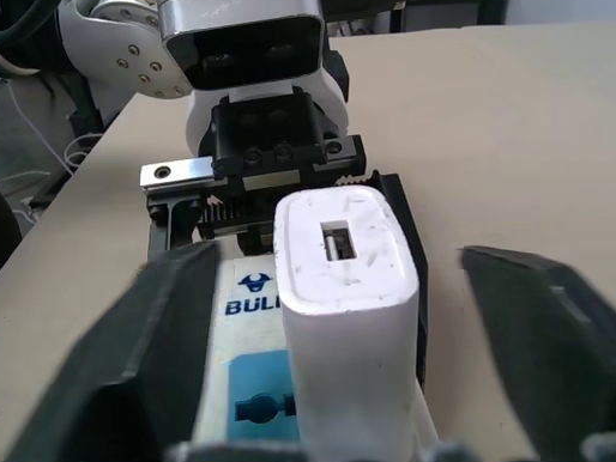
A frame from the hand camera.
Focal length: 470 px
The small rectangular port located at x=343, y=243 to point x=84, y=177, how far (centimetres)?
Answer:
I get 29.9 cm.
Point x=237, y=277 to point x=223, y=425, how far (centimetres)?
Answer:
I get 5.1 cm.
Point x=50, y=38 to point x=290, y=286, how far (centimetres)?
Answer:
I get 22.1 cm.
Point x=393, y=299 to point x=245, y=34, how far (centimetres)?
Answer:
I get 8.2 cm.
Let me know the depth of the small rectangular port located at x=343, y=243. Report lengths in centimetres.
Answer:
That's 10.1 cm.
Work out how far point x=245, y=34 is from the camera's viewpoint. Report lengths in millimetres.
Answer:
I'd estimate 124 mm.
